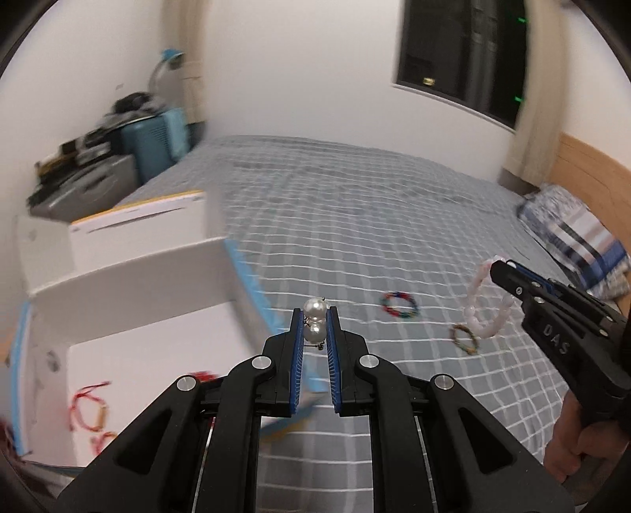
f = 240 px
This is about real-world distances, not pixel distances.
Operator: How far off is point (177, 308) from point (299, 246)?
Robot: 28.0 centimeters.
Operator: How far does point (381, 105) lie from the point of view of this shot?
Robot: 98.6 centimeters.
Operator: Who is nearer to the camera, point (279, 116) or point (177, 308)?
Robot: Point (177, 308).
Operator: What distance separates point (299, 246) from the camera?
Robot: 51.4 centimeters.
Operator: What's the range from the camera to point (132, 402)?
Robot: 20.4 centimeters.
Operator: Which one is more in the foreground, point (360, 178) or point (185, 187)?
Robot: Point (185, 187).
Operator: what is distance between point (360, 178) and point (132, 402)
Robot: 96.9 centimeters.
